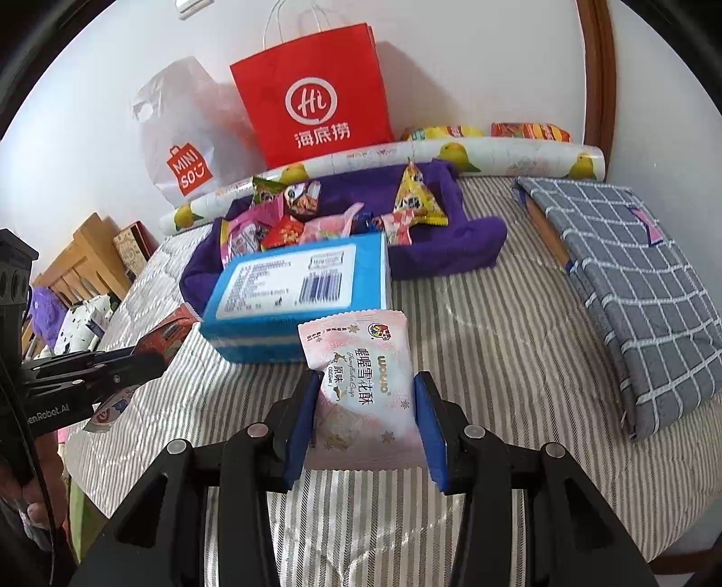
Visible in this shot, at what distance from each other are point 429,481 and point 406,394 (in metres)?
0.090

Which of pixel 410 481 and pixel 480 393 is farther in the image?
pixel 480 393

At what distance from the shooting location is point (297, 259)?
22.0 cm

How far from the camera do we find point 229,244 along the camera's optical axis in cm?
29.3

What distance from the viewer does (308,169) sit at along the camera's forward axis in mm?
384

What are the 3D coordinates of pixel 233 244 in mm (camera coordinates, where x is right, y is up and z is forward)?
(-154, 72, 291)

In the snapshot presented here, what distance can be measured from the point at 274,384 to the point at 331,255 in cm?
11.6

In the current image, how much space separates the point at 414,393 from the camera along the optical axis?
0.109 metres

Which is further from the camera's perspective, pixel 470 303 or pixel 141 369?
pixel 470 303

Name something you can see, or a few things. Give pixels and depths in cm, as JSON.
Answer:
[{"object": "blue tissue pack", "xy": [298, 289], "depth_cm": 19.8}, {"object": "striped bed", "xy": [497, 343], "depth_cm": 20.4}, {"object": "pink snowflake crisp packet", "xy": [366, 389], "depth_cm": 10.5}]

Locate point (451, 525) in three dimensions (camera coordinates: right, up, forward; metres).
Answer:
(0.052, -0.135, 0.127)

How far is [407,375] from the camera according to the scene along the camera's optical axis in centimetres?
11.3

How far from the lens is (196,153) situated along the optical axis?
0.371m

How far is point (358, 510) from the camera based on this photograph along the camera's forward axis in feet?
0.473

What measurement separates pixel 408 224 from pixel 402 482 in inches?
9.18

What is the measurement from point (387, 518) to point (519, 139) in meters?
0.502

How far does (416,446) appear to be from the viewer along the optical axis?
101 mm

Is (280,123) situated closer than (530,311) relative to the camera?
No
